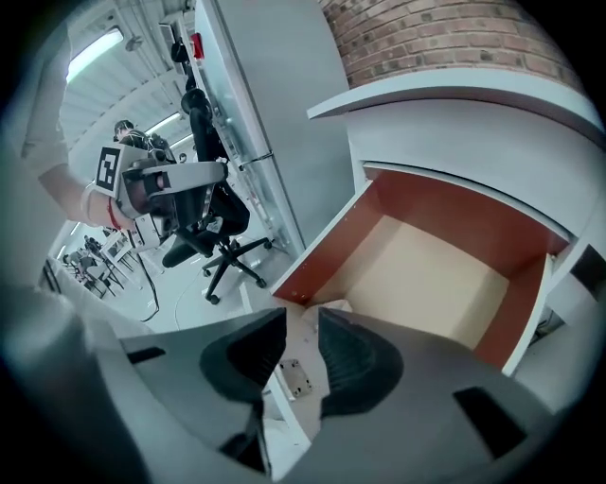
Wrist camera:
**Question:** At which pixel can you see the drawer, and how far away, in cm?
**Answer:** 426,275, 19 centimeters

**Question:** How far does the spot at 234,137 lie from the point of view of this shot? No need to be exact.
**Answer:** Roughly 61 centimeters.

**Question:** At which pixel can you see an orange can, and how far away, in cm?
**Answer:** I don't see the orange can anywhere in the frame.

